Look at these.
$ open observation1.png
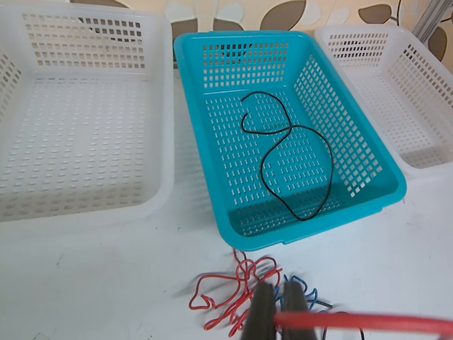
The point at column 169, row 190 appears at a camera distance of 33.0 cm.
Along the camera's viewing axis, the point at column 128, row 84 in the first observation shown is 53.9 cm out.
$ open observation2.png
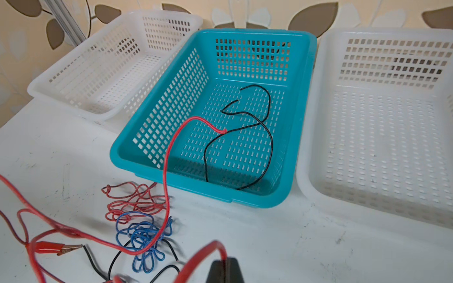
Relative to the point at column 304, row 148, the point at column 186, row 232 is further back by 6.4 cm.
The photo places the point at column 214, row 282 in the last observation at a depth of 7.8 cm.
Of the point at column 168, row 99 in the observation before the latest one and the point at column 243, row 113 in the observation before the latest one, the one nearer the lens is the point at column 168, row 99 in the observation before the latest one.
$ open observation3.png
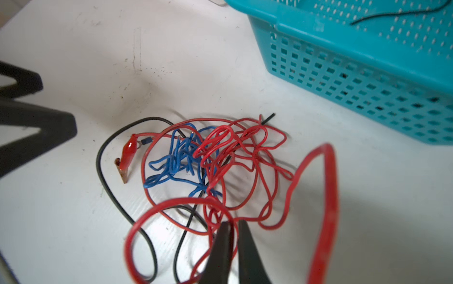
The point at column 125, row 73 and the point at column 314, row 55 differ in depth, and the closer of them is the point at column 314, row 55.
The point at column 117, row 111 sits 23.3 cm from the camera.
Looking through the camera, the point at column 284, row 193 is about 17.0 cm away.
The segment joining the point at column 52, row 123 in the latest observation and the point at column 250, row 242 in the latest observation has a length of 13.7 cm.
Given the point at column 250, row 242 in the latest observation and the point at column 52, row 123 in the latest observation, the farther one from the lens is the point at column 52, row 123 in the latest observation.
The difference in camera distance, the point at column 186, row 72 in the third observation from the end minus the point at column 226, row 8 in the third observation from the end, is -11.6 cm.
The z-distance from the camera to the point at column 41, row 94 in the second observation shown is 45.9 cm.
